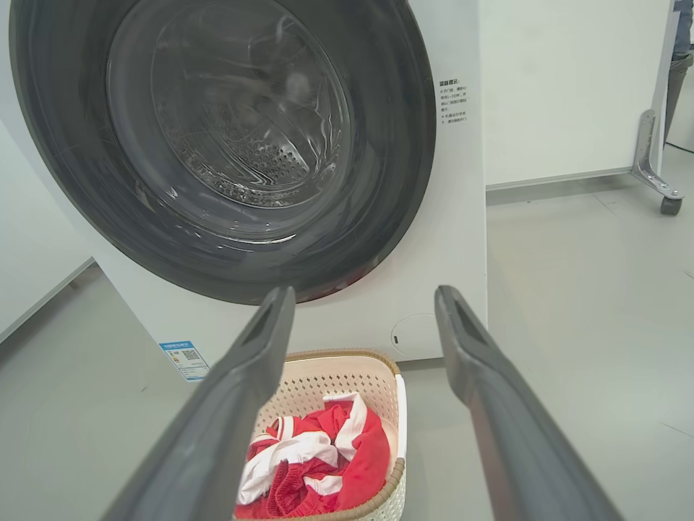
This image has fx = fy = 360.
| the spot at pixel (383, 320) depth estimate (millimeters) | 584 |
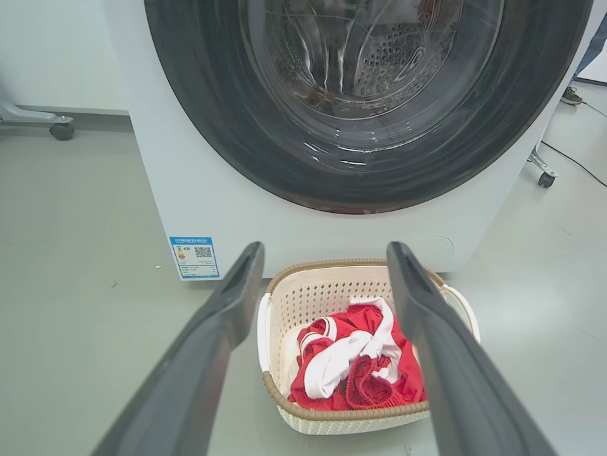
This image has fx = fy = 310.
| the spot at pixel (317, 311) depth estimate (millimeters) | 557 |
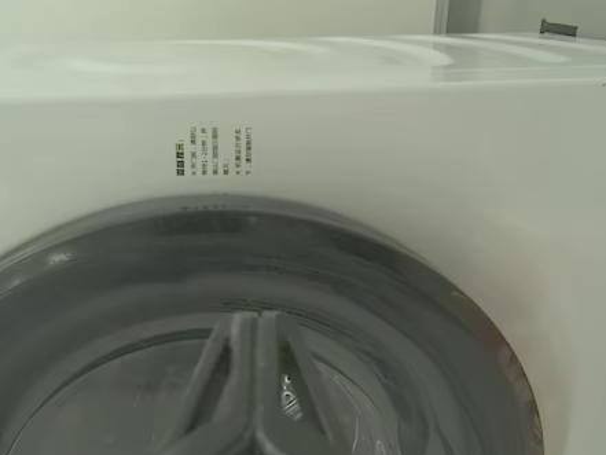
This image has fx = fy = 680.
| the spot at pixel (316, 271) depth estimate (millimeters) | 425 |
